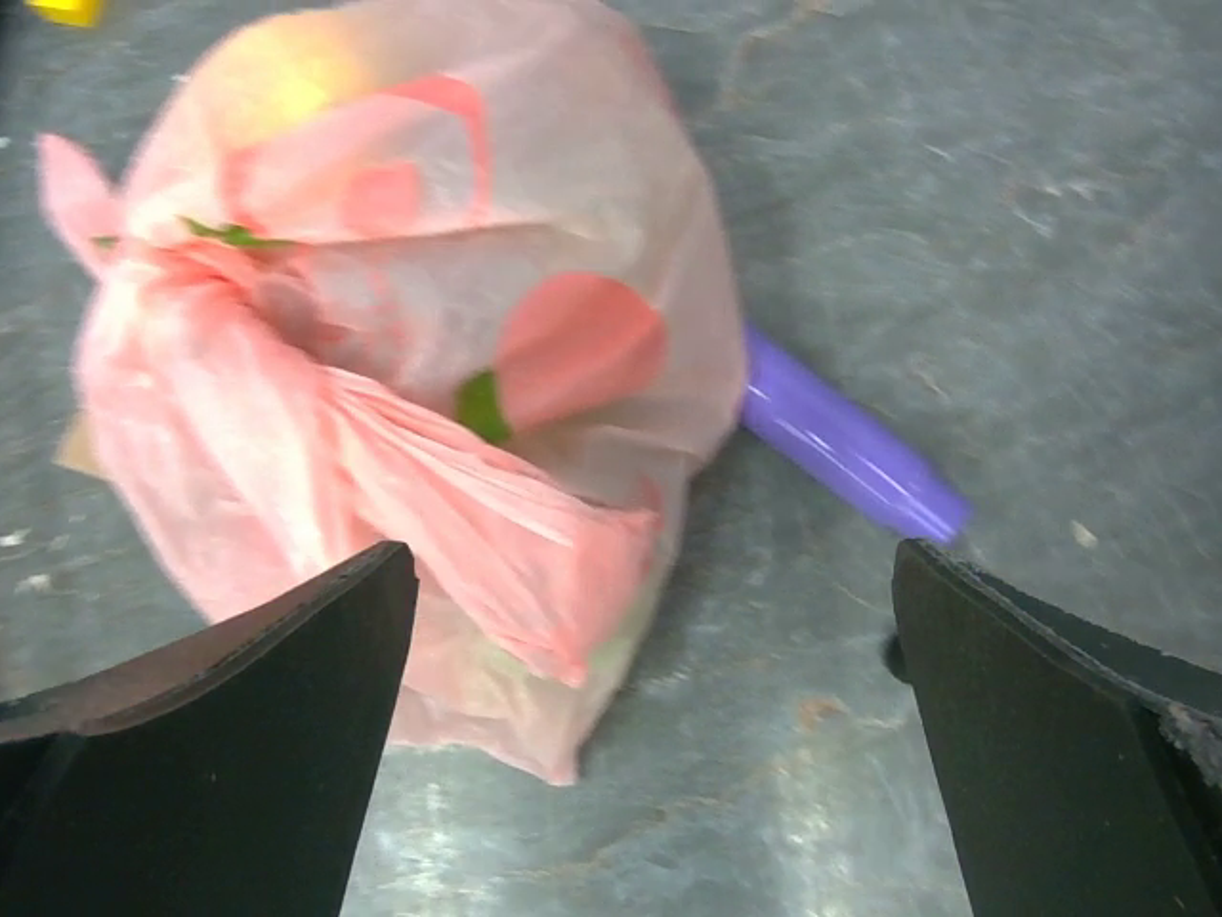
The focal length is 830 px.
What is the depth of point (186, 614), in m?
0.343
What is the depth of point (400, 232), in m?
0.239
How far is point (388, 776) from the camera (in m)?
0.321
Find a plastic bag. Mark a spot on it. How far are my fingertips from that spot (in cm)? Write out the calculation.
Where the fingertips would meet: at (654, 556), depth ≈ 14.9 cm
Plastic bag: at (403, 243), depth ≈ 24.1 cm
Forward = object depth − fingertip depth = 24.1 − 14.9 = 9.2 cm
Right of the fingertips ≈ -7.4 cm
Down from the fingertips ≈ -8.1 cm
Straight-line distance = √(forward² + right² + down²) = √(9.2² + (-7.4)² + (-8.1)²) = 14.3 cm
